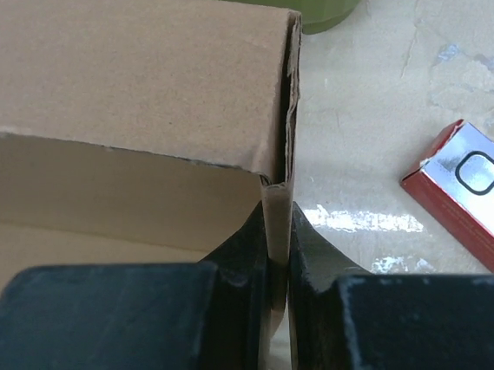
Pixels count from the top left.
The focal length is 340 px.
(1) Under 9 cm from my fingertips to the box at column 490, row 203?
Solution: nope
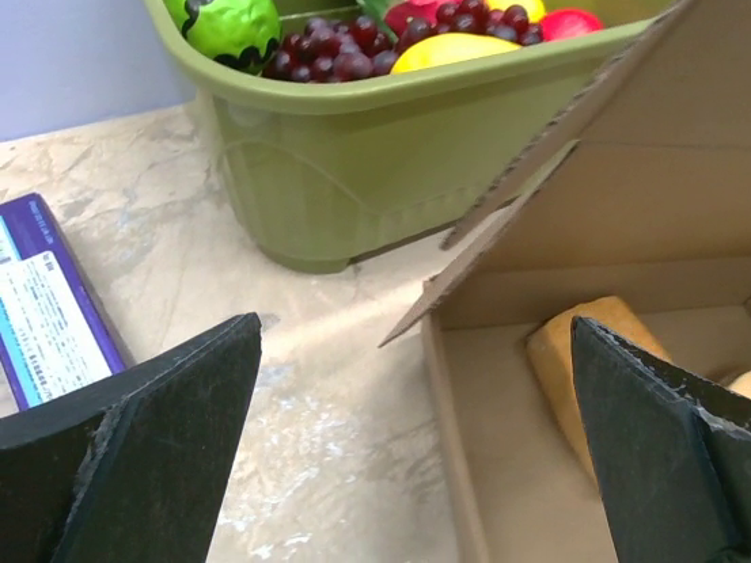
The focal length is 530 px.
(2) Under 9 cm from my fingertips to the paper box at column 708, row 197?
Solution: nope
